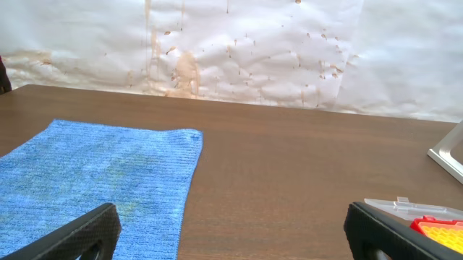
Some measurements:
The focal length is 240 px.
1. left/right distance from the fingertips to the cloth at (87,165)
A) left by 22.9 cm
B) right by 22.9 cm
A)
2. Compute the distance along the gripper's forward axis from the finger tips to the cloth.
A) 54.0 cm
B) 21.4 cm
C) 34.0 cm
B)
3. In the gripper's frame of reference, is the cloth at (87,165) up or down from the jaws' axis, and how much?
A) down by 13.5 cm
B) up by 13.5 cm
A)
